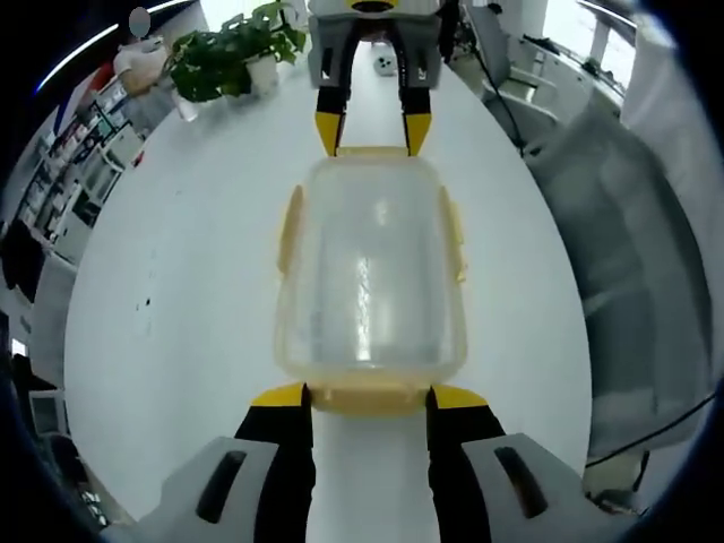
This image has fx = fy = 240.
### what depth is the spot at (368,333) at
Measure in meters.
0.179 m

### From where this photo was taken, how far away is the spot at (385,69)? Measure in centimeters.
42.9 cm

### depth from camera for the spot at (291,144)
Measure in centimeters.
34.2 cm

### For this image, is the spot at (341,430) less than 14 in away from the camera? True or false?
True

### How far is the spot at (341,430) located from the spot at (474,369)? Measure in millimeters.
134 mm

